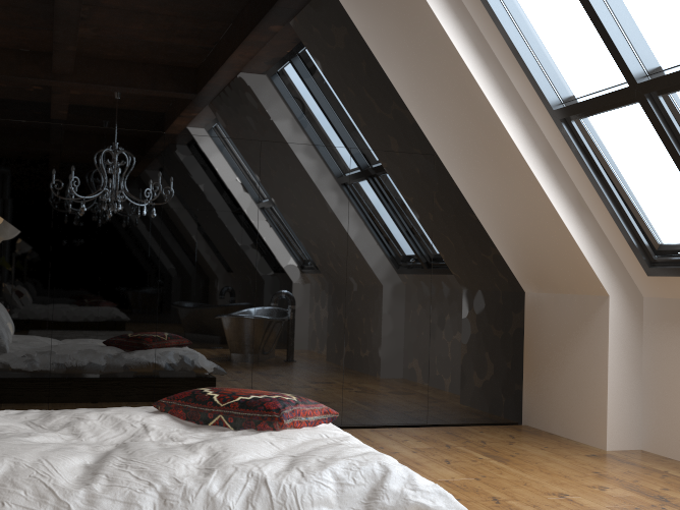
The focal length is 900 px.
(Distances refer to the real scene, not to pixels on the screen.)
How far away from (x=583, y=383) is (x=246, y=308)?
2.35 meters

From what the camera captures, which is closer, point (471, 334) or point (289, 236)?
point (289, 236)

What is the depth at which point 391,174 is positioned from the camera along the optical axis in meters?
6.59

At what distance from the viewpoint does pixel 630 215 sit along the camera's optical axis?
556cm

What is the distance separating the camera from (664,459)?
5.60m

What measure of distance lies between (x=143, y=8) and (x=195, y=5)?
0.36 meters

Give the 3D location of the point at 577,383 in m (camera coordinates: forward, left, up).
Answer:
(6.19, -1.63, -0.88)

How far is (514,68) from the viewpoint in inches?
219

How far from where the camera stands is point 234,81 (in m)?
6.24

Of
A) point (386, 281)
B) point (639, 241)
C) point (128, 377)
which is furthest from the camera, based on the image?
point (386, 281)

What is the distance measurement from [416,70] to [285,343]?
82.4 inches

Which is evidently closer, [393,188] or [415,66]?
[415,66]

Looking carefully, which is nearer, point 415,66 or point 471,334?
point 415,66

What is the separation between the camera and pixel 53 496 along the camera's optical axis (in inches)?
111

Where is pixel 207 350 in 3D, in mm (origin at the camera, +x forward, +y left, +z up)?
(6151, 900, -648)

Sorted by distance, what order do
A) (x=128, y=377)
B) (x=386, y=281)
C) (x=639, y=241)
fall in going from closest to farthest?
1. (x=639, y=241)
2. (x=128, y=377)
3. (x=386, y=281)

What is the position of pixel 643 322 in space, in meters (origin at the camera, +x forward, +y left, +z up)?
(5.94, -2.01, -0.44)

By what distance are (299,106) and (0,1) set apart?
206 cm

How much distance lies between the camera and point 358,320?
6490 mm

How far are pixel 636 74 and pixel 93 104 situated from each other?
3.42 m

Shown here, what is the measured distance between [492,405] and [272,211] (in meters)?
2.22

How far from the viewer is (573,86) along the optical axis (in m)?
5.27

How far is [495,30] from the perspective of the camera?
5.48 metres
